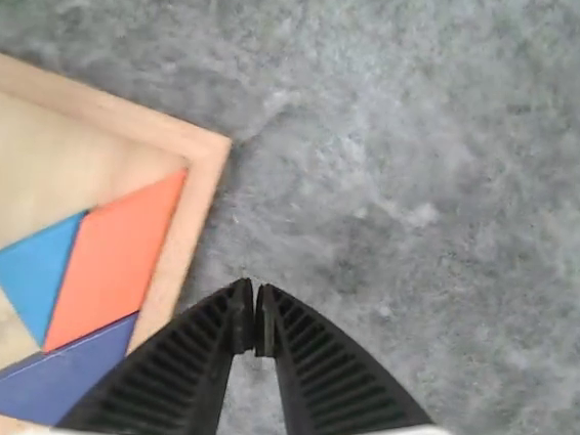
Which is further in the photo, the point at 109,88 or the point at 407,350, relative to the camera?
the point at 407,350

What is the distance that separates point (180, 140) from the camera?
146 millimetres

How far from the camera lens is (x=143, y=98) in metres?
0.149

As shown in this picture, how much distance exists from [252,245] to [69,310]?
62 mm

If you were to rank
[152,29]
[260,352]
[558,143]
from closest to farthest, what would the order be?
[260,352] < [152,29] < [558,143]

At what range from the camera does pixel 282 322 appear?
0.371 ft

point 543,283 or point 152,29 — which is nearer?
point 152,29

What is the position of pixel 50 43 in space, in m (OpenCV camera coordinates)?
(-0.074, -0.054, 0.144)

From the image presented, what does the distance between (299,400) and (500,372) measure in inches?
4.79

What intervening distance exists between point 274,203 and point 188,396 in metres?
0.082

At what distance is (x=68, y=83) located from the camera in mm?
144

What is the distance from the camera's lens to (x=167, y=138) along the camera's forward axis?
0.479 feet

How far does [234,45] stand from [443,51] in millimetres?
70

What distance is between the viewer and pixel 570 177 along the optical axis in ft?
0.553

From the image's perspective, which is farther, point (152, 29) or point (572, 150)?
point (572, 150)

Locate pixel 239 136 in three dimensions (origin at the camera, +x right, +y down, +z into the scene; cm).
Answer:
(-1.7, -2.7, 15.4)

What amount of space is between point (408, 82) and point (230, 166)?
67 mm

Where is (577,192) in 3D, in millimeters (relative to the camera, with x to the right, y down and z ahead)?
(105, -9, 170)

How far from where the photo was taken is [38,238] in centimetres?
14.4

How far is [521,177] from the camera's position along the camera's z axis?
16.6cm

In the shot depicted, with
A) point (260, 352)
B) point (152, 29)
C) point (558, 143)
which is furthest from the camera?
point (558, 143)

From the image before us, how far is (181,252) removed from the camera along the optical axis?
0.149 metres

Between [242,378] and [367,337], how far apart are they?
1.90 inches
